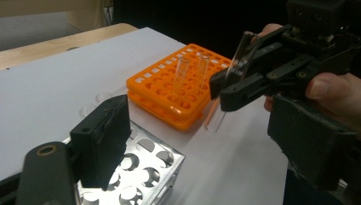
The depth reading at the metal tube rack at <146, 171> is 16.7 centimetres.
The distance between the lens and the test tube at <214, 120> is 16.9 centimetres.
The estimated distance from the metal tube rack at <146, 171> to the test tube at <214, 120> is 7.8 centimetres.
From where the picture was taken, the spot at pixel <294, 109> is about 8.0 centimetres away.
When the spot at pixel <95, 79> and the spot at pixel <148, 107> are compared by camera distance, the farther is the spot at pixel <95, 79>.
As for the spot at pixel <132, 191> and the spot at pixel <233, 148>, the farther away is the spot at pixel <233, 148>.
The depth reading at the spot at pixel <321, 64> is 14.6 centimetres.
